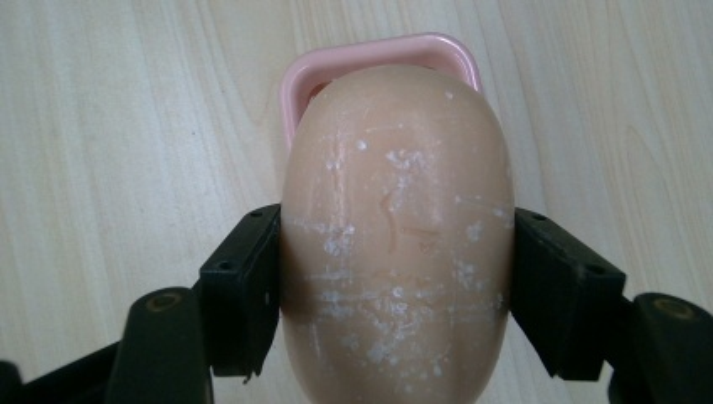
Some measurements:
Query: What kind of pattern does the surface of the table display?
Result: A wood grain pattern
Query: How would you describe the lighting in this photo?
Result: The lighting is soft and somewhat dim, with no harsh shadows.
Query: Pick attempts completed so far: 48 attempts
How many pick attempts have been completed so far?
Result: A total of 48 pick attempts have been completed so far.
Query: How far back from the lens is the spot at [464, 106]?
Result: 0.077 meters from the camera.
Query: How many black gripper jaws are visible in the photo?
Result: Two jaws
